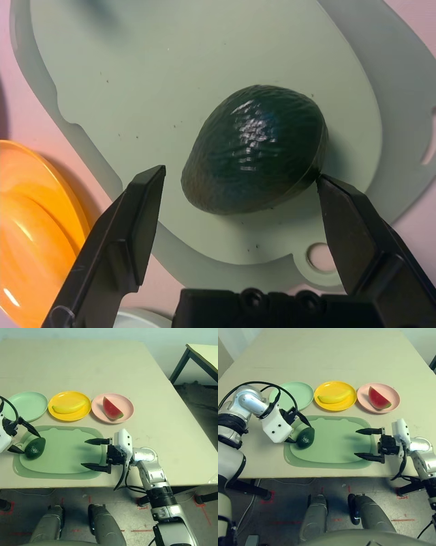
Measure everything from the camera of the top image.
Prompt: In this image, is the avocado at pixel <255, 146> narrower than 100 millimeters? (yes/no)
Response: Yes

